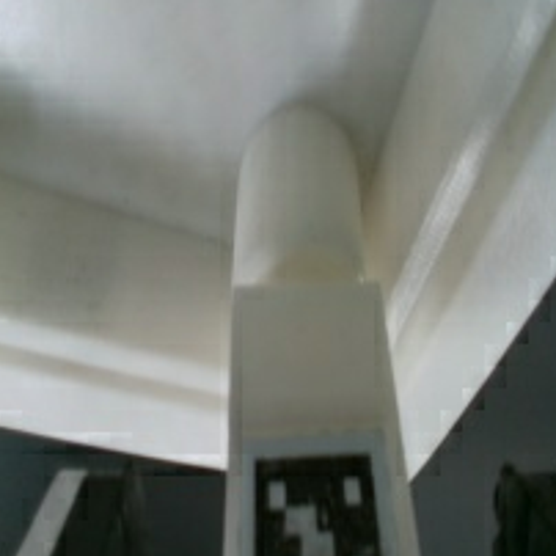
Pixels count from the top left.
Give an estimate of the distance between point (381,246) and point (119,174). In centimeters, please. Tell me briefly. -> In the real scene, point (381,246) and point (119,174) are separated by 7.3 cm, point to point.
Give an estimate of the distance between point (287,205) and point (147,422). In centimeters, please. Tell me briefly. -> In the real scene, point (287,205) and point (147,422) are separated by 6.3 cm, point to point.
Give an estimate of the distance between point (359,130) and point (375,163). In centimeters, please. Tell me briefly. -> In the real scene, point (359,130) and point (375,163) are separated by 0.8 cm, point to point.
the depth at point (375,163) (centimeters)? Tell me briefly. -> Relative to the camera, point (375,163) sits at a depth of 11.9 cm.
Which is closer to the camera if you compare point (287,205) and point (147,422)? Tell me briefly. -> Measured from the camera, the closer of point (287,205) and point (147,422) is point (287,205).
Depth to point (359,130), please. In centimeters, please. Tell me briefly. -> Relative to the camera, point (359,130) sits at a depth of 11.5 cm.
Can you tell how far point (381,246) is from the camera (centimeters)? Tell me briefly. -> In this image, the depth of point (381,246) is roughly 11.5 cm.
